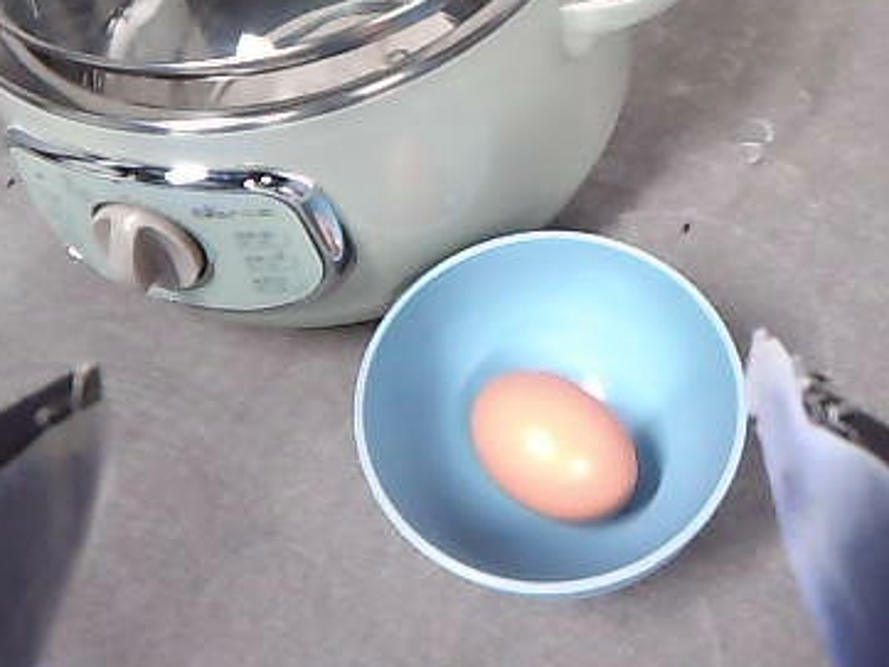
[request] If y coordinates were measured upward from the bottom edge of the photo, which of the brown egg @ <555, 449> or the knob would have the smaller y? Answer in JSON.
[reply] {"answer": "the brown egg"}
[request] Compared with the brown egg @ <555, 449>, does the knob have more room between it and the photo's bottom edge? Answer in JSON.
[reply] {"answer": "yes"}
[request] In a mirror-image copy of this photo, is the brown egg @ <555, 449> to the right or left of the knob? Answer in JSON.
[reply] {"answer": "left"}
[request] Which side border of the image, right or left, has less space between it and the knob? Answer in JSON.
[reply] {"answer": "left"}
